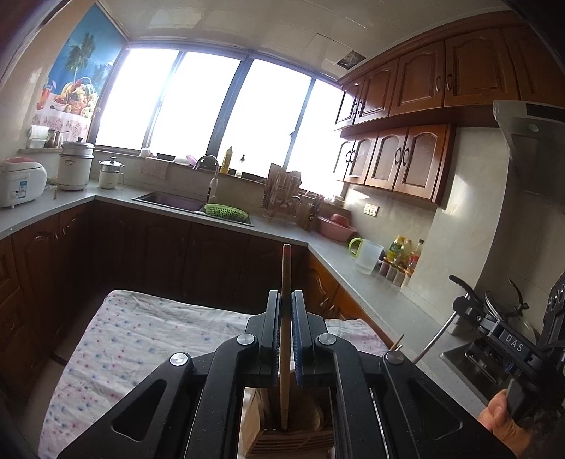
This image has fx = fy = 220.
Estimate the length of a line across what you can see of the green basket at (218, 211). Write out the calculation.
Real size ≈ 29.4 cm
Edges: (204, 207), (248, 217)
Size in pixels = √((248 - 204)² + (217 - 207)²) = 45 px
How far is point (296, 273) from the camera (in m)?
1.379
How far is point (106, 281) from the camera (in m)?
1.084
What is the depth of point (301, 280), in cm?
131.6
